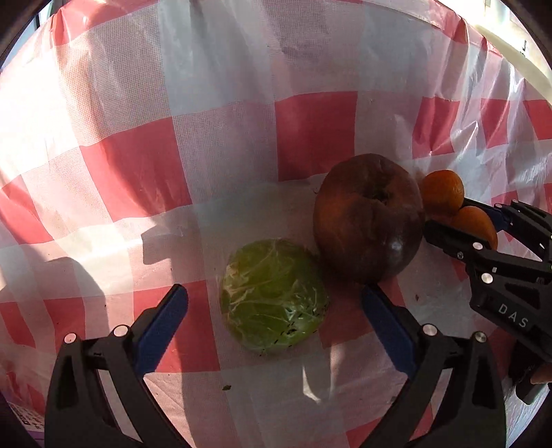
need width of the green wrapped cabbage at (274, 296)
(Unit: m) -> 0.051 m
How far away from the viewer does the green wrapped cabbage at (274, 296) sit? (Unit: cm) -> 8.6 cm
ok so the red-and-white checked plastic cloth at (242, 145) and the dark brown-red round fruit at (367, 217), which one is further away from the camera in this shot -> The red-and-white checked plastic cloth
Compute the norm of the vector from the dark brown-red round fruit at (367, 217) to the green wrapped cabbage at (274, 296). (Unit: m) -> 0.050 m
